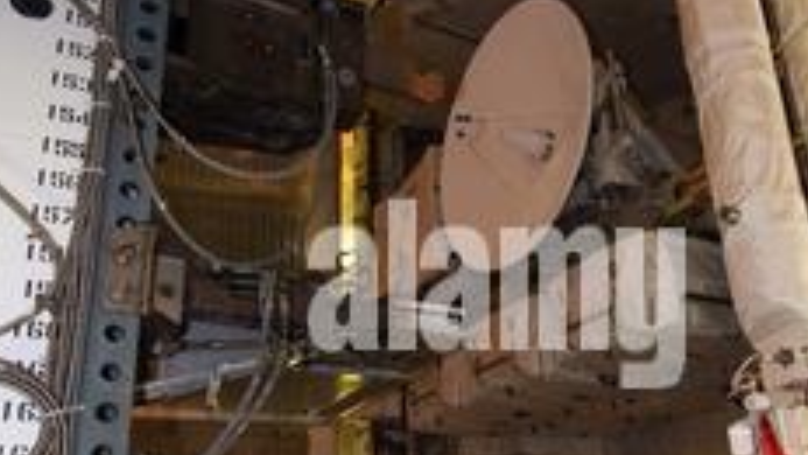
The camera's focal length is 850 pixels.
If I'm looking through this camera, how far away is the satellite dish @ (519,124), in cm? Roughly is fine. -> 331 centimeters
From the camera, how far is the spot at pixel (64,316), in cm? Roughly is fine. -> 138 centimeters
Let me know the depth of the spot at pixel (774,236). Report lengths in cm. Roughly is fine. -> 206 centimeters
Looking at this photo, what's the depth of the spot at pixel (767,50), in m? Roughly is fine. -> 2.20 meters
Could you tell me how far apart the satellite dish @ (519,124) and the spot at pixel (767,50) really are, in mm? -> 1269 millimeters
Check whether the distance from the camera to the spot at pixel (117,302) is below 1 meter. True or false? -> false
